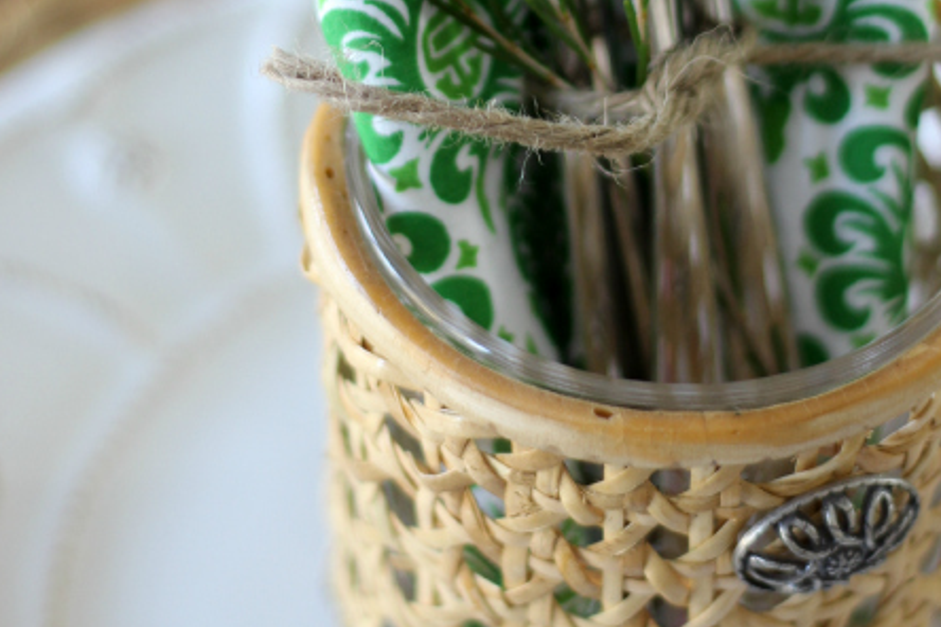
What length does the metal leaf charm have? (Unit: centimeters)
2.6 cm
Depth to the woven rattan basket, please.
[A] 33.5 cm
[B] 66.6 cm
[C] 8.4 cm
[D] 16.8 cm
[A]
